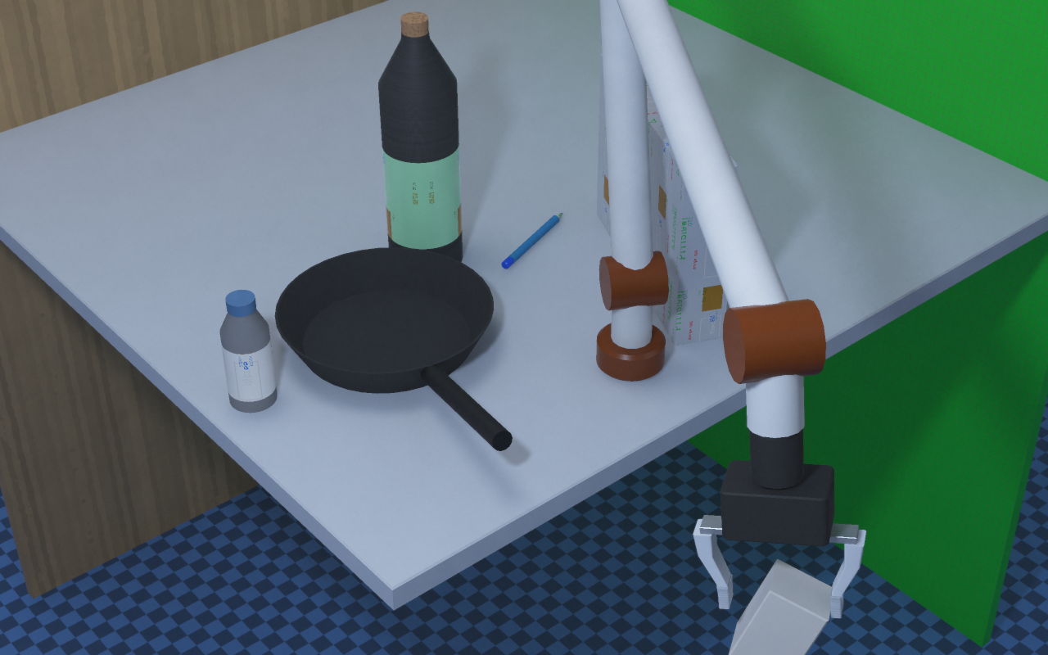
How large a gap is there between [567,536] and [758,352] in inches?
62.41

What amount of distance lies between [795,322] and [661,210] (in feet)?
1.939

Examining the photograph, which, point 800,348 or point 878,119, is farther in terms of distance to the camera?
point 878,119

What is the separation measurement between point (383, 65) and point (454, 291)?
615mm

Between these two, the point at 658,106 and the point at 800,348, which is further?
the point at 658,106

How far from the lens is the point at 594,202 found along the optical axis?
2.045m

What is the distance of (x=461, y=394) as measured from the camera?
5.373 ft

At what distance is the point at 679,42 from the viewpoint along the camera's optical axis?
1.453 m

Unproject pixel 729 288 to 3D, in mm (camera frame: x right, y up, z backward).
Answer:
(157, 30, -1243)

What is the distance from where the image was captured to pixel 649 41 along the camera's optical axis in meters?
1.454

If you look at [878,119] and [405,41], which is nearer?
[405,41]

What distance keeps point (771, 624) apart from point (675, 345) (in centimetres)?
55.3

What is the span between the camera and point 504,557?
105.88 inches

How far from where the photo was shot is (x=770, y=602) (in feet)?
4.205

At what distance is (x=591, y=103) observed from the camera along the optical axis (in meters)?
2.256

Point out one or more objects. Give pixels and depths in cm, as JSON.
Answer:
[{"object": "block", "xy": [783, 614], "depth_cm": 128.4}, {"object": "pen", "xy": [530, 241], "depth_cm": 195.6}]

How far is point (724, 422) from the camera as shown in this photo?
281.8 cm

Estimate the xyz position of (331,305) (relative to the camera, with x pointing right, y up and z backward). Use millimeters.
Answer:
(-220, 25, -1859)
